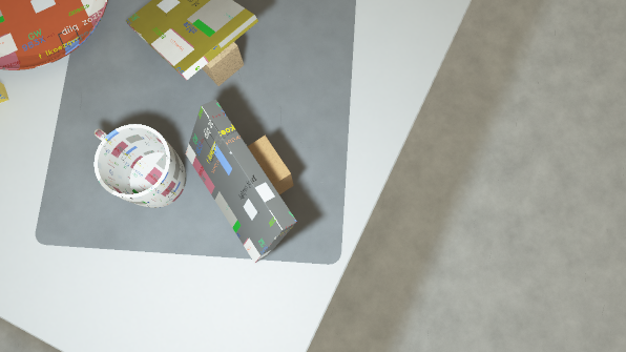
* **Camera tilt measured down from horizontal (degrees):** 78
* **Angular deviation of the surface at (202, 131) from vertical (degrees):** 24
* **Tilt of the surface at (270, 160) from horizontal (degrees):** 0
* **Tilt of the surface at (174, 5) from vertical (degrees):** 59
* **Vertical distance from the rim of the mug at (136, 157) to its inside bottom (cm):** 10.2
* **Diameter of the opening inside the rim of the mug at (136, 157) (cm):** 7.8
